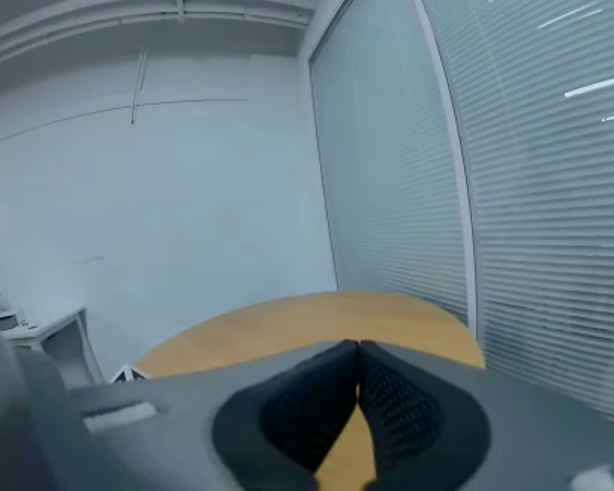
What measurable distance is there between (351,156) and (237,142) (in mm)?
1002

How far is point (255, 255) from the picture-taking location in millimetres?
1747

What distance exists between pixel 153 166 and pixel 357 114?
1.506 meters

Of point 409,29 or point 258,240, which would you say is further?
point 258,240

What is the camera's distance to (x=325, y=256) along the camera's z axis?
5.549ft

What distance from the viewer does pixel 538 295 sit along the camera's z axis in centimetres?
39.7

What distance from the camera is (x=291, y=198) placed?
5.919ft

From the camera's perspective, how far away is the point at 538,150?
1.113 feet

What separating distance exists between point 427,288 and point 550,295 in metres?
0.460

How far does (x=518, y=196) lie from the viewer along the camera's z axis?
41.6cm

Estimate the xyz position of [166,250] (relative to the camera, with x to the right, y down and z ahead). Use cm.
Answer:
(-102.6, 4.7, 160.3)

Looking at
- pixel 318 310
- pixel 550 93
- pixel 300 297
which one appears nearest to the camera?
pixel 550 93

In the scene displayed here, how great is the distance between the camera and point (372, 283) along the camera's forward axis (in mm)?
1200

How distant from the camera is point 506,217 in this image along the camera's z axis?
461 mm

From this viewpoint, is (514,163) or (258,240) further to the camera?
(258,240)

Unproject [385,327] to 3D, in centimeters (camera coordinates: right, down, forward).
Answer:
(22.7, 24.9, 63.3)

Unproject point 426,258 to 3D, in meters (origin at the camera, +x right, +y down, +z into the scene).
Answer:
(0.452, 0.054, 0.787)

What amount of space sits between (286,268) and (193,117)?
1.412 meters

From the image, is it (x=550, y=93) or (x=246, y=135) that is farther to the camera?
(x=246, y=135)

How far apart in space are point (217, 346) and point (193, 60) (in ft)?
7.275

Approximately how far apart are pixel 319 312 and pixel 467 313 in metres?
0.541

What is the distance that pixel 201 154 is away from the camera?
1.647 m

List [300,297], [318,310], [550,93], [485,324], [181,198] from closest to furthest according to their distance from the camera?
[550,93] < [485,324] < [318,310] < [300,297] < [181,198]
